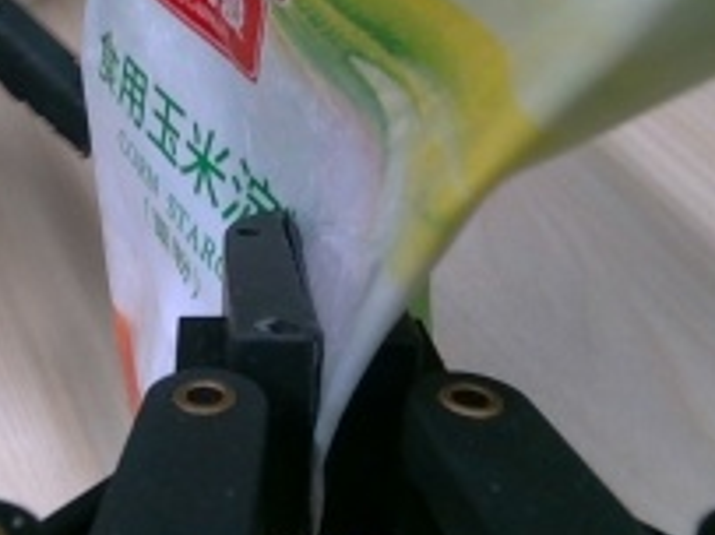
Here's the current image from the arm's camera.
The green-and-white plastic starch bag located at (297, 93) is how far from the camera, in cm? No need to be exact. It's about 10cm away.
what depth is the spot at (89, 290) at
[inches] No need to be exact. 9in, roughly.
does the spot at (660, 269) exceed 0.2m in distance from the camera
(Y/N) Y
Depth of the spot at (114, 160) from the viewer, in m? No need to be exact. Roughly 0.16m from the viewpoint.
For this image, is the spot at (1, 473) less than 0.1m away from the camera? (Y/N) N
